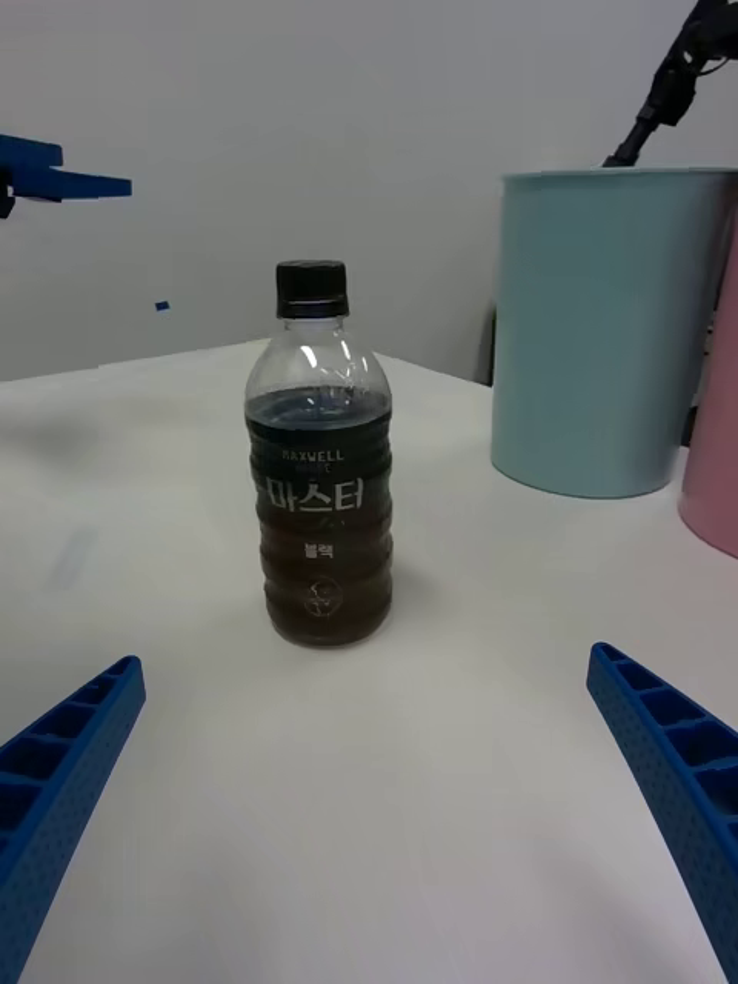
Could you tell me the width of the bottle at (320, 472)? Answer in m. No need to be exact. 0.07 m
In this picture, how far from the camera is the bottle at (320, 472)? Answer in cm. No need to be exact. 26 cm
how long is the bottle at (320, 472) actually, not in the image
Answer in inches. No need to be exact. 7 in
